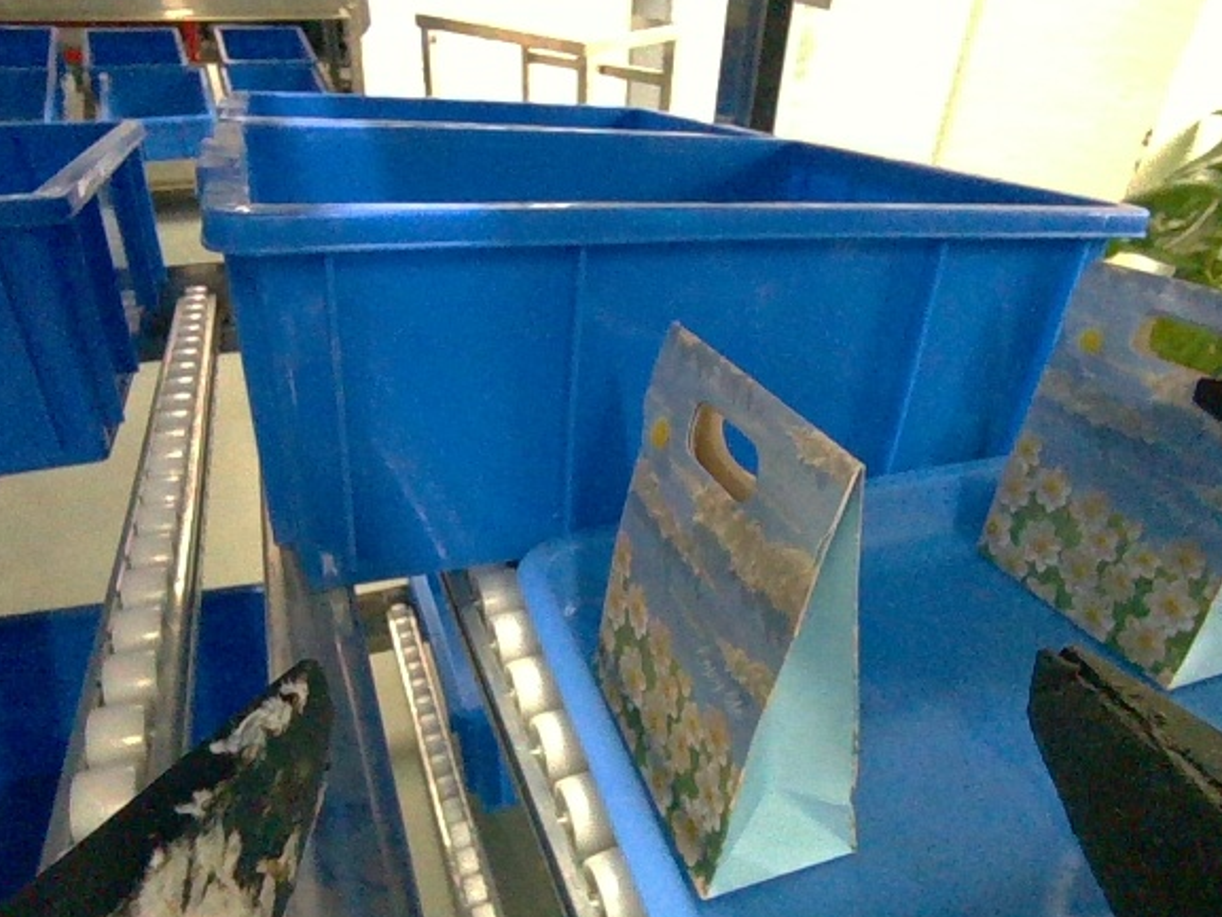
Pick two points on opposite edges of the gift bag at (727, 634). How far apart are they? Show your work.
Physical span ≈ 16.5 cm
Opposite edges: (722, 892), (733, 367)
Apparent span = √((733 − 722)² + (892 − 367)²) = 525 px
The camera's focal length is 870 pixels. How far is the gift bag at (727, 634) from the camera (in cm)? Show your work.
Distance from the camera = focal length × physical span ÷ apparent span = 870 × 16.5 ÷ 525 = 27.3 cm
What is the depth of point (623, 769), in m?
0.287
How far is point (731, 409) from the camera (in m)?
0.261
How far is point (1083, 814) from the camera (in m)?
0.093
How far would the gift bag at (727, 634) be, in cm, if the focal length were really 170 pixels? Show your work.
Distance from the camera = focal length × physical span ÷ apparent span = 170 × 16.5 ÷ 525 = 5.3 cm
